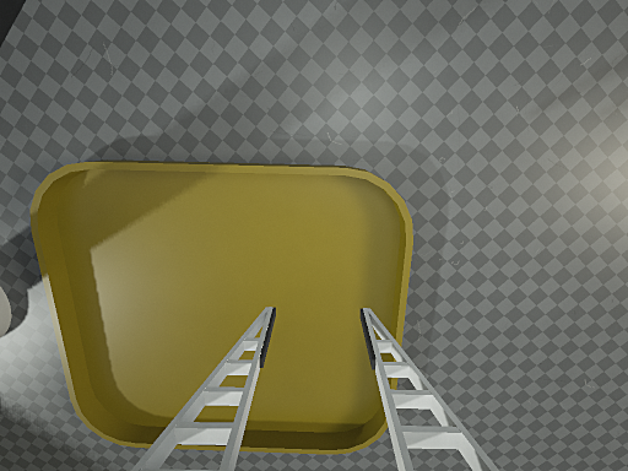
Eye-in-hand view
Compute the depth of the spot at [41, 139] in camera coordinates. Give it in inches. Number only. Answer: 10.4
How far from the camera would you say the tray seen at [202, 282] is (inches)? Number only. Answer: 11.6
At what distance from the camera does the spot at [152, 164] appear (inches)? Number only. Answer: 9.7
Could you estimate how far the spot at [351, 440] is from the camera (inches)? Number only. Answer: 12.8
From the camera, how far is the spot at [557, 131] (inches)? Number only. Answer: 10.0
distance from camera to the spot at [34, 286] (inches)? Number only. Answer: 11.9
